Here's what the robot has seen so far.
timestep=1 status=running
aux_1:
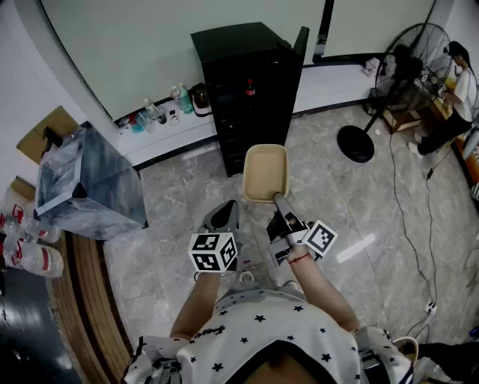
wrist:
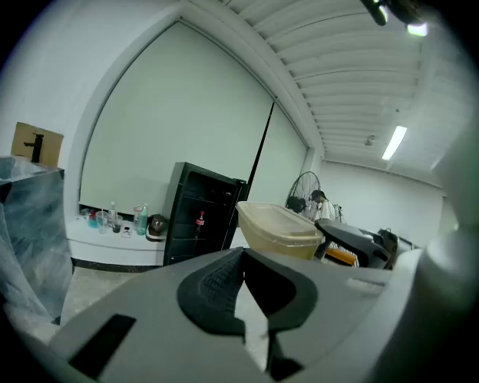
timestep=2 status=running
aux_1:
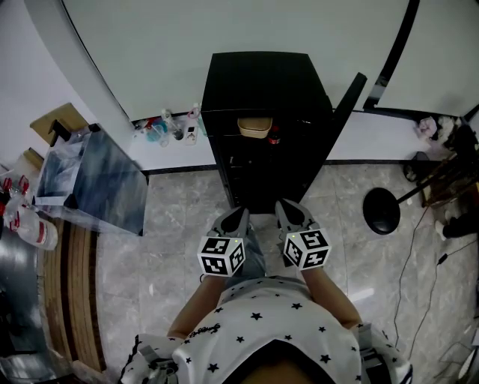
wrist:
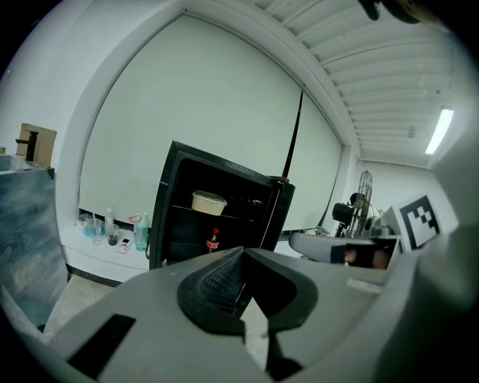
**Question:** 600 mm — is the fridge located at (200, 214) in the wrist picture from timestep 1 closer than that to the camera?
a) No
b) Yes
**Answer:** a

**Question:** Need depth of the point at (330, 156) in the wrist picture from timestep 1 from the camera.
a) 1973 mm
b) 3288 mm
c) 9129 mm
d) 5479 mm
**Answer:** b

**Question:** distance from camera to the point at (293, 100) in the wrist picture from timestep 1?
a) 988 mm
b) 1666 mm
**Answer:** b

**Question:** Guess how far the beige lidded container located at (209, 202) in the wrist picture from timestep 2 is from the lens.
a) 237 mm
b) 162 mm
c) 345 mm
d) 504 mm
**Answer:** c

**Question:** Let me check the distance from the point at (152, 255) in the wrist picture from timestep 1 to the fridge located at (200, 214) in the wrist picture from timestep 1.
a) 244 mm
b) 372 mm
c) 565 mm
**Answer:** c

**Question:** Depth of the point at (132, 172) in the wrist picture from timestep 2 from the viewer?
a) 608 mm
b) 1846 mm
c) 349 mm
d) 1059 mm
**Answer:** a

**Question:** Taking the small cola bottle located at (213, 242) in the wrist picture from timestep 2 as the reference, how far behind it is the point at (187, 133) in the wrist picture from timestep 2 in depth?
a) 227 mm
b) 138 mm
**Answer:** a

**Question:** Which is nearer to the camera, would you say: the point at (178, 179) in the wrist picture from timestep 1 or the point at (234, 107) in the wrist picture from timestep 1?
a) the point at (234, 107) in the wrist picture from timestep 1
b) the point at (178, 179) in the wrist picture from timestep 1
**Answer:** b

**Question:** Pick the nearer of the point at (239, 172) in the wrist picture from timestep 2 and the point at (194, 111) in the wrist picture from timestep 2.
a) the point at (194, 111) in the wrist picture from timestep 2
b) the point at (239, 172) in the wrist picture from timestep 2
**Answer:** b

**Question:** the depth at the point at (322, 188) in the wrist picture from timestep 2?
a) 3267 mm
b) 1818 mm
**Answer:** b

